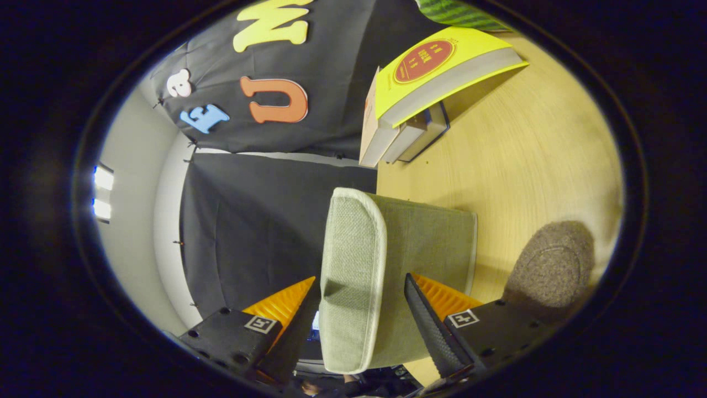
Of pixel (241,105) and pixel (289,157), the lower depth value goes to pixel (241,105).
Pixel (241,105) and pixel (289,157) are 48.8 cm apart.
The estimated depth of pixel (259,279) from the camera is 91.0 cm.
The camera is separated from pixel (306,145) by 92.3 cm.
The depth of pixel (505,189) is 15.6 cm.
